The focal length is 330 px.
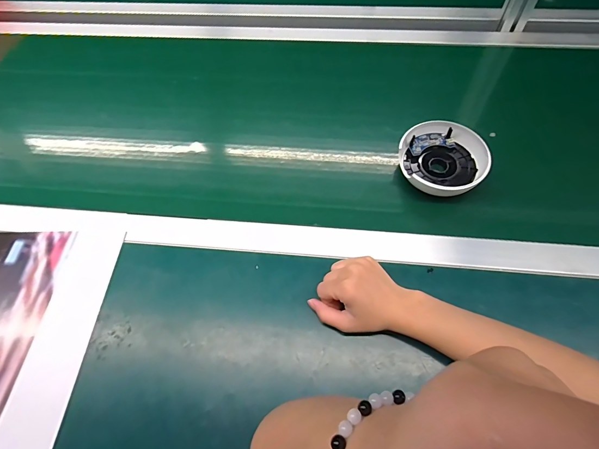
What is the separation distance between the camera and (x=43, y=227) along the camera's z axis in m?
0.48

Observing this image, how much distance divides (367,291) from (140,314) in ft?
0.87

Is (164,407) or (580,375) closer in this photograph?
(580,375)

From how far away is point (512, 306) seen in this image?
14.22 inches

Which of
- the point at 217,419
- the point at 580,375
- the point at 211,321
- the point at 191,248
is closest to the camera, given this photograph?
the point at 580,375

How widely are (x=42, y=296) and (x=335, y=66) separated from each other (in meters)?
0.64

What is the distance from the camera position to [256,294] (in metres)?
0.40

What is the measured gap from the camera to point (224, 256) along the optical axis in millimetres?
428

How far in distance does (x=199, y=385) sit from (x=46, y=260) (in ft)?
0.87

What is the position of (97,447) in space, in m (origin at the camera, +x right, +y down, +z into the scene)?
(-0.194, 0.215, 0.350)

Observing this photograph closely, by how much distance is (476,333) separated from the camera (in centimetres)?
31.5

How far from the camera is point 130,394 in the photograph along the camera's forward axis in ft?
1.21

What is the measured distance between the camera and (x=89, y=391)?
0.37 m

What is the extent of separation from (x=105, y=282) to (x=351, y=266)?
30.9cm

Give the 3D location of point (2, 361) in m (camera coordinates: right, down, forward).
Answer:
(-0.326, 0.150, 0.401)

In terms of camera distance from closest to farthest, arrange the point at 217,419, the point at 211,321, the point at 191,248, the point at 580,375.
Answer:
the point at 580,375, the point at 217,419, the point at 211,321, the point at 191,248

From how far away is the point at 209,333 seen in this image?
0.38 m

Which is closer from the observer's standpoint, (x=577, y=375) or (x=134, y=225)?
(x=577, y=375)

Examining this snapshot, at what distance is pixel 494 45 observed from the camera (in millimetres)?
609

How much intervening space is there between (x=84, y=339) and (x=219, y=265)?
168 millimetres

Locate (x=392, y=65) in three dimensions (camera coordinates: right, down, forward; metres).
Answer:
(0.203, -0.344, 0.681)

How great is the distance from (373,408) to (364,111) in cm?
71.9

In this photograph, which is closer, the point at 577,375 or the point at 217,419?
the point at 577,375
